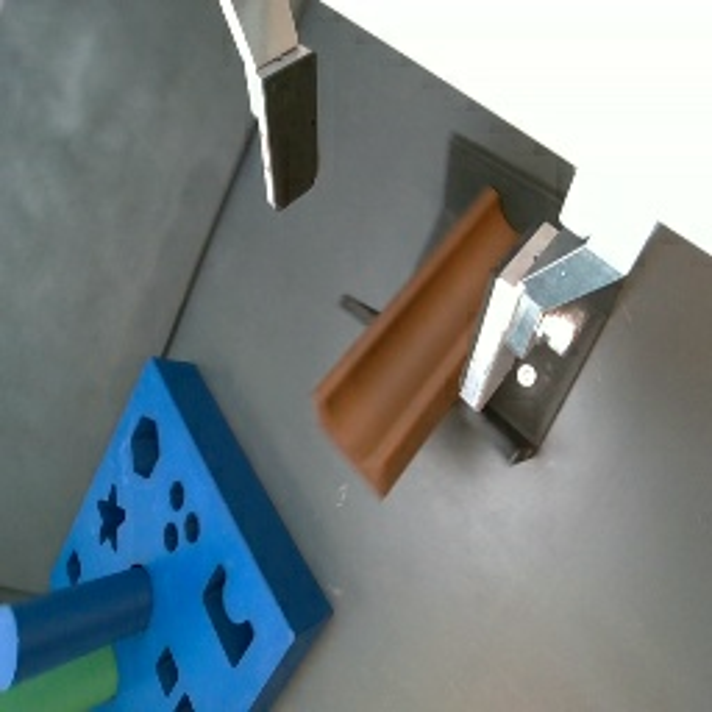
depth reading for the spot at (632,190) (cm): 6
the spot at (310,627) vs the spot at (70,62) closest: spot at (310,627)
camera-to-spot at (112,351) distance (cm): 44
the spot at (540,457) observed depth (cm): 27
